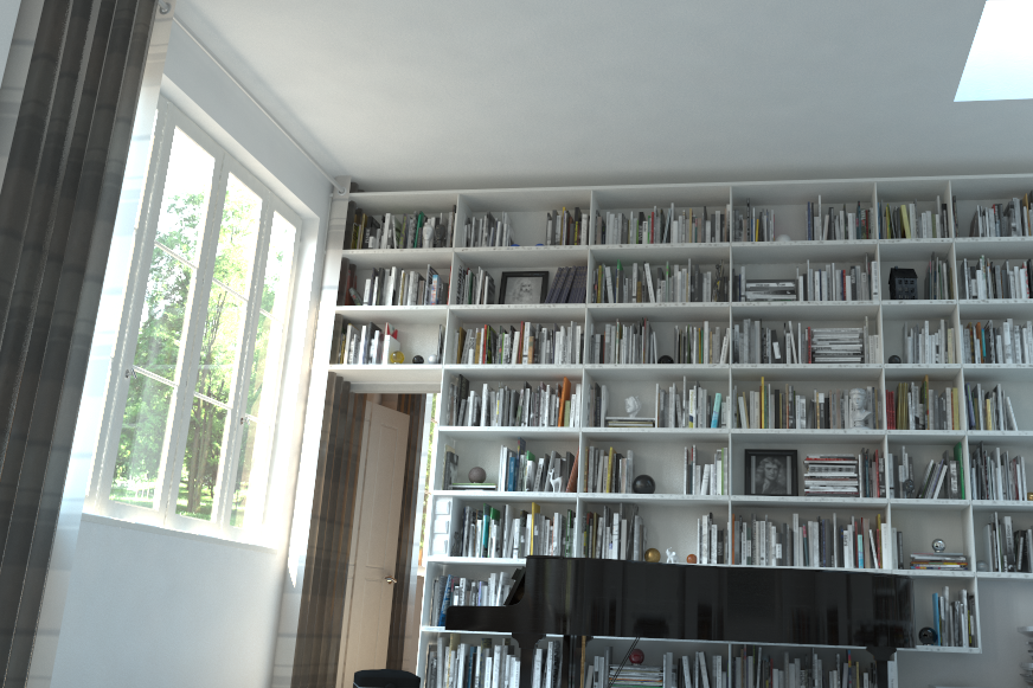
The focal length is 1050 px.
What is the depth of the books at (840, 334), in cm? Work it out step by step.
Endpoints: (812, 333), (862, 333)
Physical size ≈ 29.0 cm
Apparent size = 862 - 812 = 50 px
Distance from the camera = focal length × physical size / apparent size = 1050 × 29.0 / 50 = 609.0 cm
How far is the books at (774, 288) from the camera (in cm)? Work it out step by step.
Endpoints: (745, 288), (796, 287)
Physical size ≈ 30.5 cm
Apparent size = √((796 - 745)² + (288 - 287)²) = 51 px
Distance from the camera = focal length × physical size / apparent size = 1050 × 30.5 / 51 = 627.9 cm
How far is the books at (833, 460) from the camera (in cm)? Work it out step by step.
Endpoints: (804, 460), (857, 460)
Physical size ≈ 30.0 cm
Apparent size = 857 - 804 = 53 px
Distance from the camera = focal length × physical size / apparent size = 1050 × 30.0 / 53 = 594.3 cm
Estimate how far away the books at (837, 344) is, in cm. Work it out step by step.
Endpoints: (812, 344), (862, 345)
Physical size ≈ 29.0 cm
Apparent size = √((862 - 812)² + (345 - 344)²) = 50 px
Distance from the camera = focal length × physical size / apparent size = 1050 × 29.0 / 50 = 609.0 cm
